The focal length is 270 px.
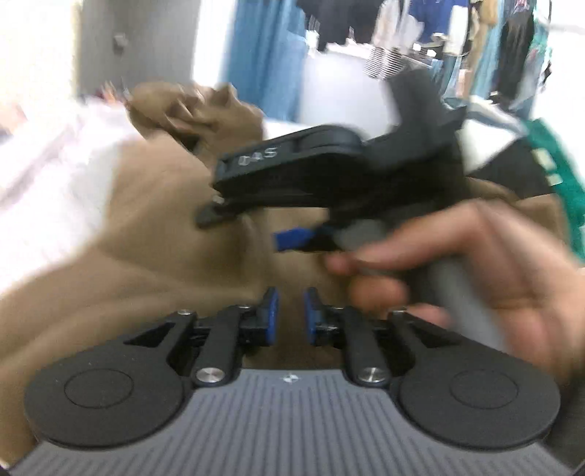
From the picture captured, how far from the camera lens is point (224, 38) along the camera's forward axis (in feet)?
5.153

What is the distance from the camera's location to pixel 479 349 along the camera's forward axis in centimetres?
6.2

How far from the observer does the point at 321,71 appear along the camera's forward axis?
2075mm

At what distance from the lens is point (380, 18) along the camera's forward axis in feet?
4.125

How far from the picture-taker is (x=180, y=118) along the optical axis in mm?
482

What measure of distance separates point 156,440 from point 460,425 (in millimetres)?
61

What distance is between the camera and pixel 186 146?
0.490m

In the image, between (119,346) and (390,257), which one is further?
(390,257)

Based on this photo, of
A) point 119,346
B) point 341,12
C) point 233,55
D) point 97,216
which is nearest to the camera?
point 119,346

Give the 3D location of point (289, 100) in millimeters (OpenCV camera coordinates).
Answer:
(-18, -830, 1618)

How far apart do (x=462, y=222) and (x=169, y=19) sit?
1.629 metres

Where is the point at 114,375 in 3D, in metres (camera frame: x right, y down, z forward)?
(-0.045, 0.036, 0.053)

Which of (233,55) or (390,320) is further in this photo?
(233,55)

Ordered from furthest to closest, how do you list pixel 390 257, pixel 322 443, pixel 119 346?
pixel 390 257, pixel 119 346, pixel 322 443

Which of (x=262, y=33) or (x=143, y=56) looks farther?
(x=262, y=33)

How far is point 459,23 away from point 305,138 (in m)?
1.560

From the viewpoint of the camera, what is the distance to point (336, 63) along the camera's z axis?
202.8 cm

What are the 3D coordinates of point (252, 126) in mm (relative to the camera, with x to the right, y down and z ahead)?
(-80, -213, 529)

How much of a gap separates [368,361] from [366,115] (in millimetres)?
2607

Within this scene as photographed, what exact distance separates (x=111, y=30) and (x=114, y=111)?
815 millimetres

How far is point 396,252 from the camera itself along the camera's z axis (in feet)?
0.366

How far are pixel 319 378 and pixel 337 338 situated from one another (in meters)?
0.037

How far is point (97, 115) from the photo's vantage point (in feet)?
2.058
